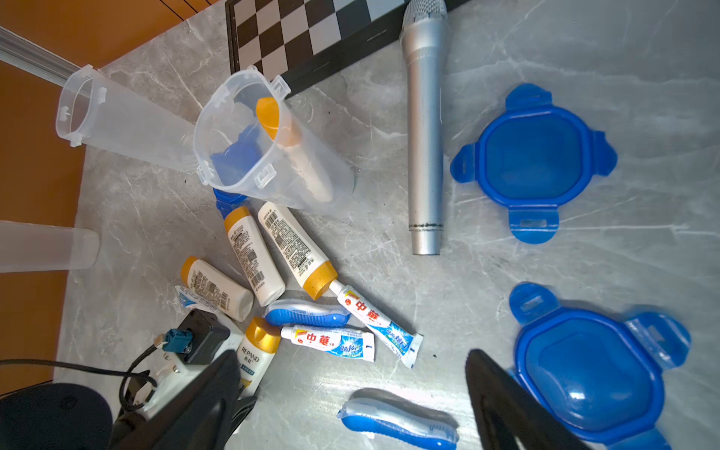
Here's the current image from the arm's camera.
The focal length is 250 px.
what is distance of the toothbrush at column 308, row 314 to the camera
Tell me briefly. Approximately 27.2 cm.
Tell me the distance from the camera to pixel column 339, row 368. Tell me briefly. Estimated at 26.8 cm.
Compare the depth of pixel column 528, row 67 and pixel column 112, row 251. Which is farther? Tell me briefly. pixel column 112, row 251
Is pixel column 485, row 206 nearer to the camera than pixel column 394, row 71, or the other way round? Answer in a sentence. Pixel column 485, row 206 is closer.
